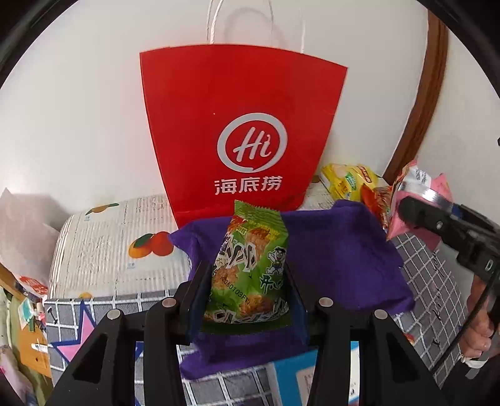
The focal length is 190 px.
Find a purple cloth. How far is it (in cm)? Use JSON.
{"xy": [343, 259], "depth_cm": 29.5}
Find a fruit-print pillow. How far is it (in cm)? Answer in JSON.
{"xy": [109, 246], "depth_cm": 27.3}
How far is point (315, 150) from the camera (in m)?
0.245
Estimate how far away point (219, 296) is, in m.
0.097
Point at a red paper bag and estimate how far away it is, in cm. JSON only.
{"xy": [241, 125], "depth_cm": 18.9}
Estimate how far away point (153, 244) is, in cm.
29.0
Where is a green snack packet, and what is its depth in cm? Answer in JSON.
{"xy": [250, 265], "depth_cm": 9.8}
